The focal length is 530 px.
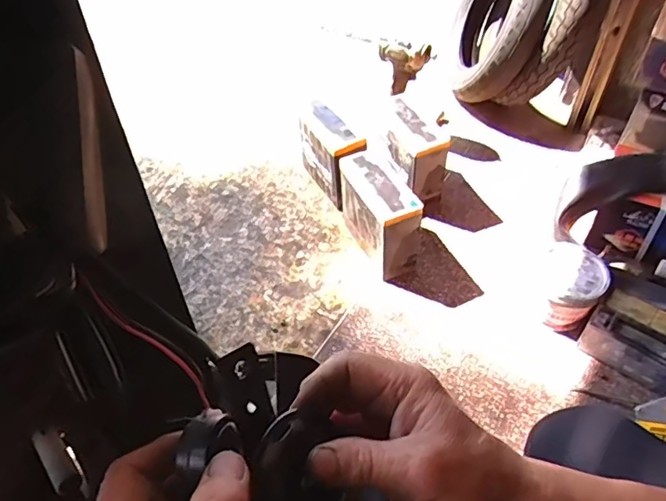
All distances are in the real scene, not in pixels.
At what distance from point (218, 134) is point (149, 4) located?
550 mm

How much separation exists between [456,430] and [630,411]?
69.1cm

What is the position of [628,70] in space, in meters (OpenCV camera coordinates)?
(0.652, -0.397, 1.174)

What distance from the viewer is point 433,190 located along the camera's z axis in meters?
1.08

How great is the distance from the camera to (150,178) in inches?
47.98

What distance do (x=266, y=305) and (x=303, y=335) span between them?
0.10m

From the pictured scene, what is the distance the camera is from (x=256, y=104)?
5.653ft

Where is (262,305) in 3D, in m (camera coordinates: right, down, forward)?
(-0.131, 0.102, 0.986)

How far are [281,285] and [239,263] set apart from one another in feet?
0.34

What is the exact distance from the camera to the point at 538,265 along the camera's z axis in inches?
36.70

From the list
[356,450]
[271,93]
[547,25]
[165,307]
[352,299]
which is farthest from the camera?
[271,93]

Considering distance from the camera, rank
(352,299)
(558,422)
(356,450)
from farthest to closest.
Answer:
1. (352,299)
2. (558,422)
3. (356,450)

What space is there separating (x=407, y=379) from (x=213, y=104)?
1.69 m

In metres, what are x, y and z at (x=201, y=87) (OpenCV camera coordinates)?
(-0.449, -0.556, 1.816)

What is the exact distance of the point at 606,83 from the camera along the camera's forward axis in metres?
1.22

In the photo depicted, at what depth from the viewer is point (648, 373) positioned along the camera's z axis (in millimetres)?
817

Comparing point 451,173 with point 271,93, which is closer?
point 451,173

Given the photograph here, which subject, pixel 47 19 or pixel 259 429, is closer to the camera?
pixel 47 19

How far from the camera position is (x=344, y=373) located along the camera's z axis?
0.947ft

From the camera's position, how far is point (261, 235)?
109.9 cm

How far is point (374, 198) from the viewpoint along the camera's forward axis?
93.2 centimetres

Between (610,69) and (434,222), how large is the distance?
564 mm

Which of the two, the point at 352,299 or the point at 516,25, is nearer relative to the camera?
the point at 352,299
